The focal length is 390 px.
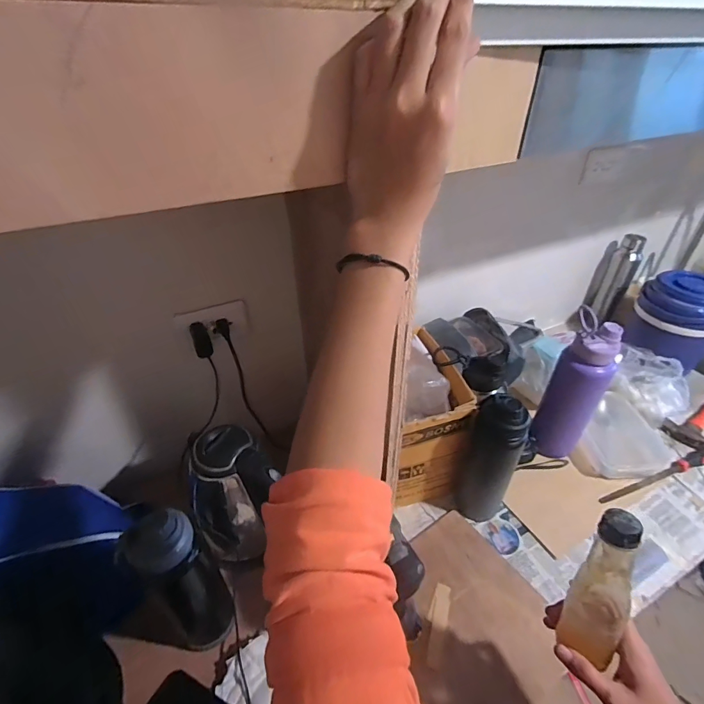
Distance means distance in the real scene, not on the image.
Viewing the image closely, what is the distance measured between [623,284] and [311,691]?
1.236 metres

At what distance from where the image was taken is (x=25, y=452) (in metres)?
0.637

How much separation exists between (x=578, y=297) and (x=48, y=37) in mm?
1273

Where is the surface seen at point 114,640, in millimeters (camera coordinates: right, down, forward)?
(-325, 394, 539)

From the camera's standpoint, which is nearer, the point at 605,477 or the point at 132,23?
the point at 132,23

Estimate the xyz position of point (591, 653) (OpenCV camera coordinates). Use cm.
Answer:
(23.9, 30.1, 39.4)

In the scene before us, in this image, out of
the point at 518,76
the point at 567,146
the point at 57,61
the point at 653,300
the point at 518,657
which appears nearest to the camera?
the point at 57,61

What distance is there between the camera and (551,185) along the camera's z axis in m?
1.099

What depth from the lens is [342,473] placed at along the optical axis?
23.7 centimetres

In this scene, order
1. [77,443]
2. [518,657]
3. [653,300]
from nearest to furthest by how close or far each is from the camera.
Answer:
[518,657] → [77,443] → [653,300]

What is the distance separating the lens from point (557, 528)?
0.789m

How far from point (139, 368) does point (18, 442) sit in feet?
0.708

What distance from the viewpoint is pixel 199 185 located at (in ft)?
0.818

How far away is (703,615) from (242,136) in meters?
2.114

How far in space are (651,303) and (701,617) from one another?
4.301 feet

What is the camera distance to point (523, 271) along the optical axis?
121.4 cm

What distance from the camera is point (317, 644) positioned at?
204mm

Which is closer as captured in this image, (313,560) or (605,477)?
(313,560)

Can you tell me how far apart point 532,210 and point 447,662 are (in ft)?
3.623

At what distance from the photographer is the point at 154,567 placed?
0.427 metres

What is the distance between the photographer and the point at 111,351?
74.0 centimetres

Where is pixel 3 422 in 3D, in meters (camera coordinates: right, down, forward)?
(-0.535, 0.109, 0.606)

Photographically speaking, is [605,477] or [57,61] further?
[605,477]
